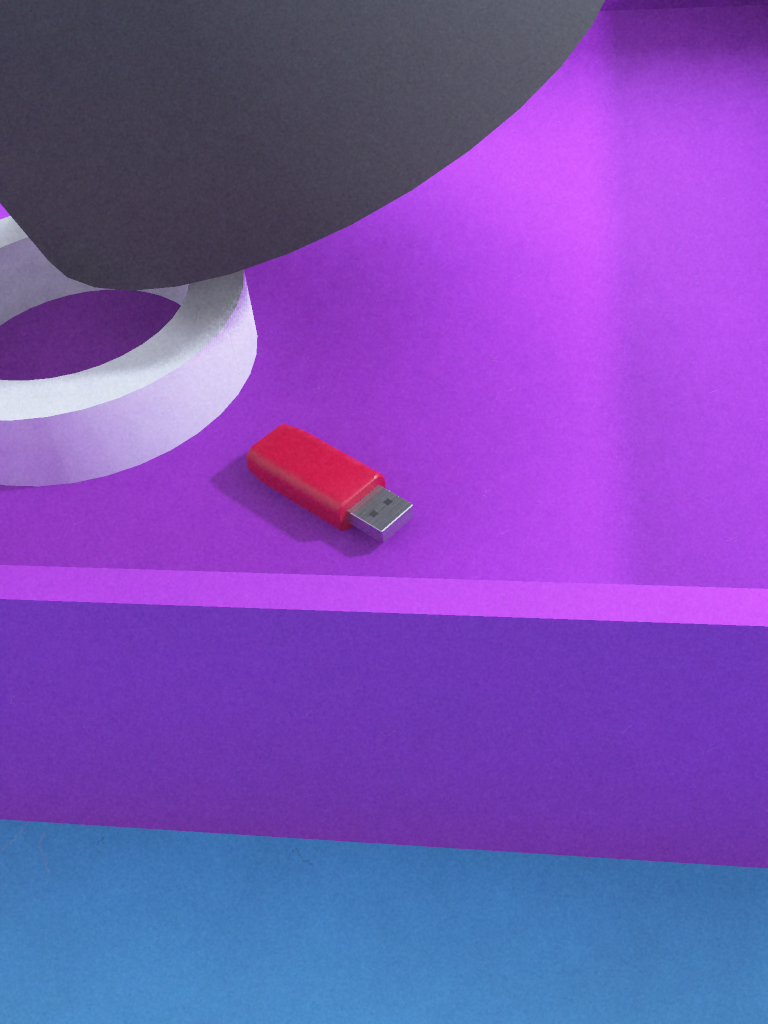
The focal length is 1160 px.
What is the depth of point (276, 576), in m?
0.191
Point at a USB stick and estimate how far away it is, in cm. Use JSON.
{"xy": [328, 482], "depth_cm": 29.5}
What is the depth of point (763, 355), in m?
0.330
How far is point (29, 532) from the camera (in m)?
0.306
